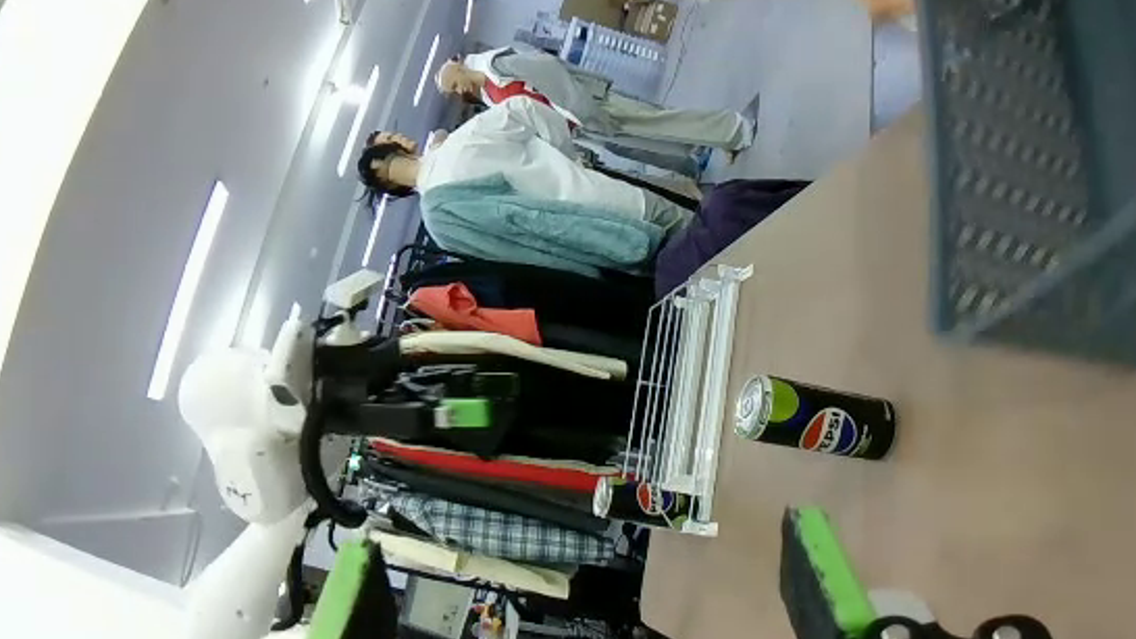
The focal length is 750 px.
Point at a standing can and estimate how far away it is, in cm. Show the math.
Location: (820, 421)
Edge pixels: (809, 450), (822, 387)
Apparent span = √((822 - 809)² + (450 - 387)²) = 64 px
Real span ≈ 5.4 cm
Depth = focal length · real span / apparent span = 750 · 5.4 / 64 = 63.3 cm
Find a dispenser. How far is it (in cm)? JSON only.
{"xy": [685, 369], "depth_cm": 116.7}
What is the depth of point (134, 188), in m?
2.661
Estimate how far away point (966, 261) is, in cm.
42.7
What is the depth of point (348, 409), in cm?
62.9
